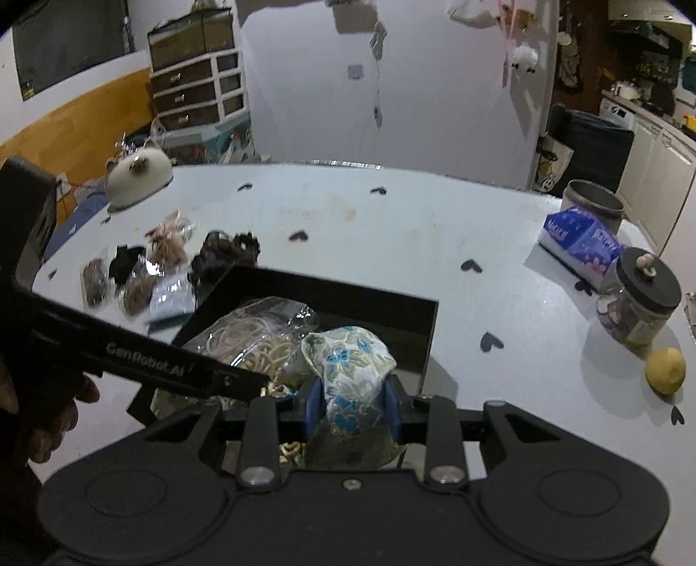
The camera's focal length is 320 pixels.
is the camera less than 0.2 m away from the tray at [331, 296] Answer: No
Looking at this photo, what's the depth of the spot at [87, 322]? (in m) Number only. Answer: 0.088
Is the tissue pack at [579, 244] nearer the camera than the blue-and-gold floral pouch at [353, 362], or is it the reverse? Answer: blue-and-gold floral pouch
